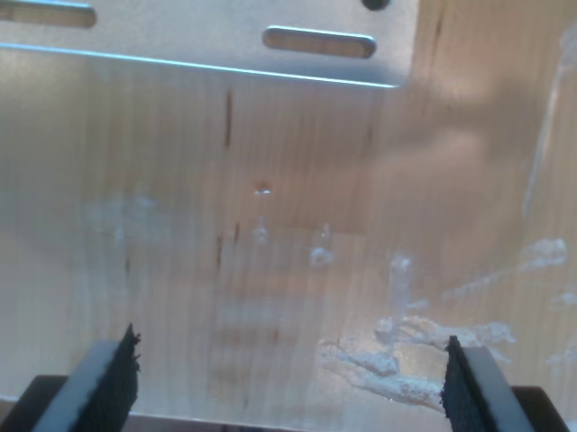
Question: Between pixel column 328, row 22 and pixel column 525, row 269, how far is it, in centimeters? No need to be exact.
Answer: Close to 9 cm.

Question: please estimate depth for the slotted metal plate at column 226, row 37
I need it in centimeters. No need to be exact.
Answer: 15 cm.

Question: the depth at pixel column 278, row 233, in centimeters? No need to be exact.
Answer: It's about 16 cm away.

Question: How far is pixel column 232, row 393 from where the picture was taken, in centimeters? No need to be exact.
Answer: It's 18 cm away.

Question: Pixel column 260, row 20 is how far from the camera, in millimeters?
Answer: I'd estimate 149 mm.

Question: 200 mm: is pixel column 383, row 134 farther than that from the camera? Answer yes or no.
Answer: No.

